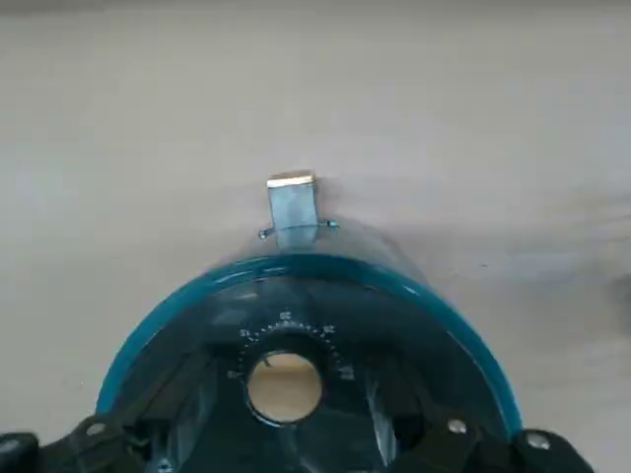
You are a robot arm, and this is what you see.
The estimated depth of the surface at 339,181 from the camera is 423 mm.
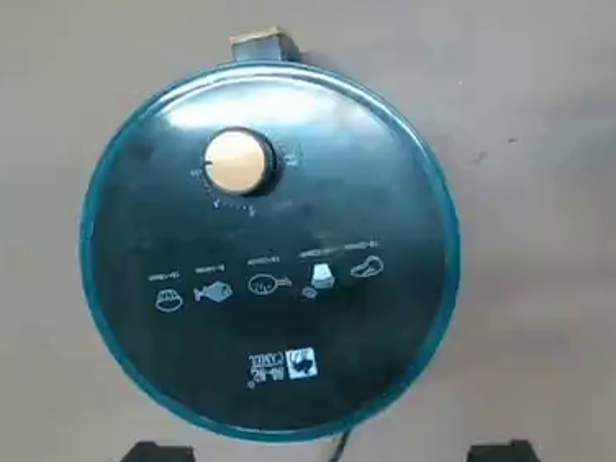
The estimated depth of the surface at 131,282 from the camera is 358 mm.
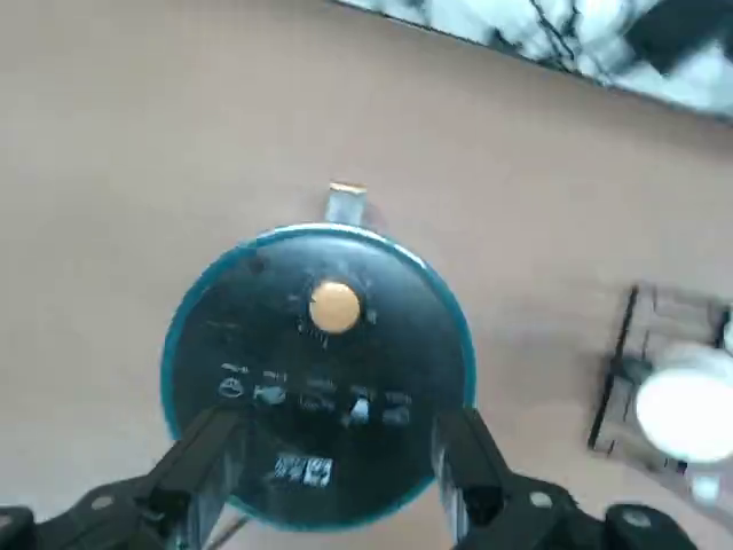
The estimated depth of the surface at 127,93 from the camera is 523 mm.
